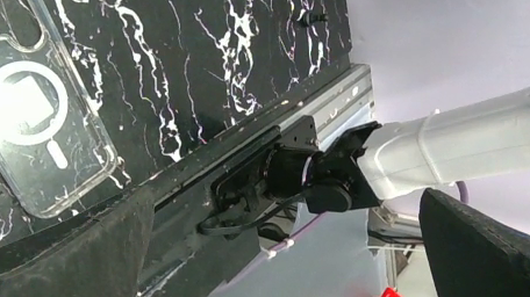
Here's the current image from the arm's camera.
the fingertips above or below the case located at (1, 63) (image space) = below
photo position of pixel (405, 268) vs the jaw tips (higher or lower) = lower
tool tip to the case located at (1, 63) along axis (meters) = 0.142
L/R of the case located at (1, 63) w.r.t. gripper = left
